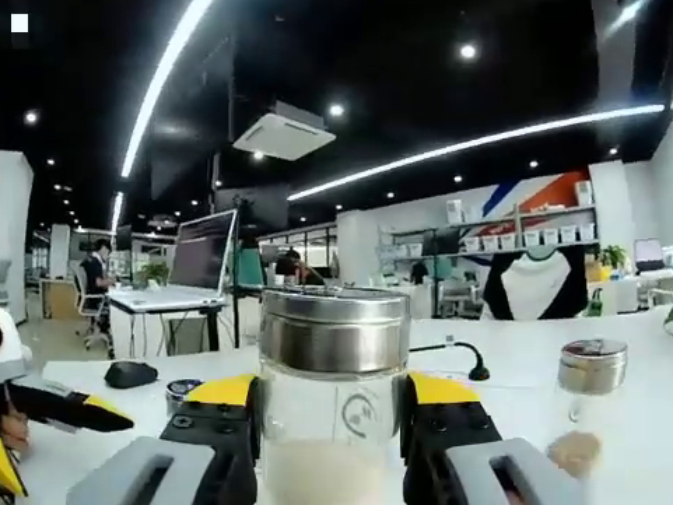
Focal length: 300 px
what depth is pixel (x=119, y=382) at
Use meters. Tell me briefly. Estimated at 0.34 metres.
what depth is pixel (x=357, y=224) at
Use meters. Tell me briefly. Estimated at 6.32 metres.
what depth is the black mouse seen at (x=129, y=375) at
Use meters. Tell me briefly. Estimated at 0.36 metres.
